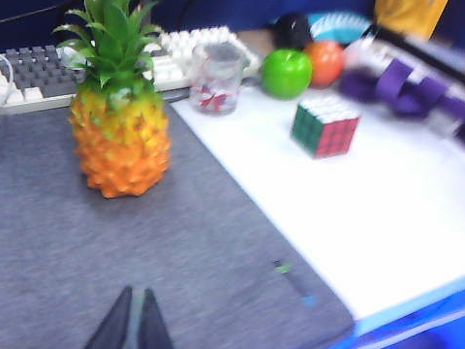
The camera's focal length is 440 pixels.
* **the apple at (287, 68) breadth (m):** 0.07
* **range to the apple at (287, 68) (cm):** 68
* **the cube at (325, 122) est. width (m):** 0.08
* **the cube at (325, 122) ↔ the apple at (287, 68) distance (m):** 0.16
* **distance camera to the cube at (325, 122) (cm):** 55
